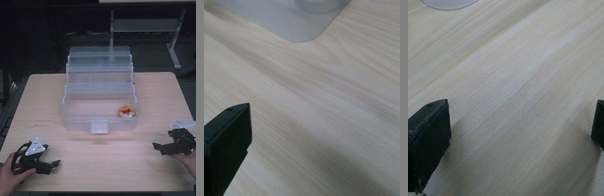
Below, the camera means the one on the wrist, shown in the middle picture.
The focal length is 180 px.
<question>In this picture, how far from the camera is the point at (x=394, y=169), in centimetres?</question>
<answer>13.2 cm</answer>
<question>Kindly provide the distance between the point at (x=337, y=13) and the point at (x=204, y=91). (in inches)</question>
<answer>6.7 in</answer>
